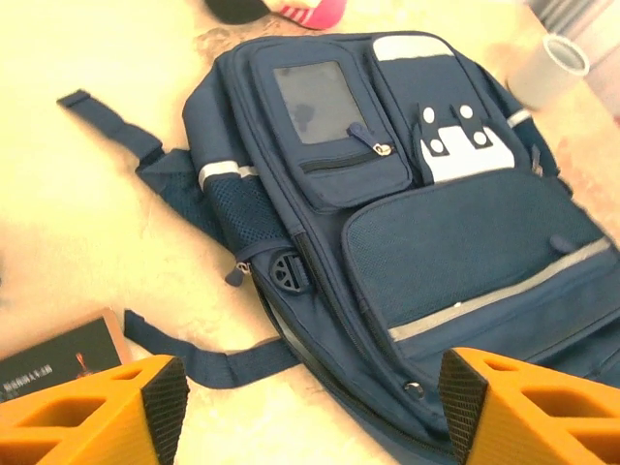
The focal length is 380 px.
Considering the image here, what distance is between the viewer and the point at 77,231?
291mm

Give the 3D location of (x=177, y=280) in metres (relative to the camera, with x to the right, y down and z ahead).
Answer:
(-0.101, 0.040, 0.298)

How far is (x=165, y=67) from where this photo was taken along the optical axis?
38.8 centimetres

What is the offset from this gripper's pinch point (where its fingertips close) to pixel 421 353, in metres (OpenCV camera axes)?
(0.079, 0.051, 0.167)

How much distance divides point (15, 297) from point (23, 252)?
0.112 ft

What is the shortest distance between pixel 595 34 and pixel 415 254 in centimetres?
70.5

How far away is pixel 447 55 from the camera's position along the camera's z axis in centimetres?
43.3

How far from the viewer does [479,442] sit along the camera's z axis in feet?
0.244

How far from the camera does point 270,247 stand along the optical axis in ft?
0.924

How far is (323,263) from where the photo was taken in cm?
28.5

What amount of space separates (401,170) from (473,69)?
20.0 cm

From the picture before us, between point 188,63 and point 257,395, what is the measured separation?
336mm

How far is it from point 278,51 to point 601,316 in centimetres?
35.4

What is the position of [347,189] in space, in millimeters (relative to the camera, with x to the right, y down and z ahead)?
(35, -35, 323)

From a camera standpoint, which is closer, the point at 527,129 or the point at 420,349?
the point at 420,349

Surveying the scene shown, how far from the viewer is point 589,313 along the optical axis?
0.957ft

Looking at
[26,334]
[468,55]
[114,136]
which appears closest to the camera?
[26,334]

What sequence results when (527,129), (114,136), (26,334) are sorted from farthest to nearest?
(527,129)
(114,136)
(26,334)

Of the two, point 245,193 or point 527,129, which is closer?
point 245,193

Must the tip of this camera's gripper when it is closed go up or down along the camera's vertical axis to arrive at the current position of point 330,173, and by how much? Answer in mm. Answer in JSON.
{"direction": "up", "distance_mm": 82}

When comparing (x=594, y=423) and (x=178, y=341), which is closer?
(x=594, y=423)

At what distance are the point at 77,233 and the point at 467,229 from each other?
0.322 m

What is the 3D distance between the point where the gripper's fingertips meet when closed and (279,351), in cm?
20.8

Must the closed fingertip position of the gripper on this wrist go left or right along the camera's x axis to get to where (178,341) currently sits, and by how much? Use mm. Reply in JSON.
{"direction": "left", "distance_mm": 90}

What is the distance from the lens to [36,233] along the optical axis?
0.923ft

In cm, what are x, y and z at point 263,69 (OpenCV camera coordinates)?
(-3.8, -14.6, 34.2)

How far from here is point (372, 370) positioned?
0.854 feet
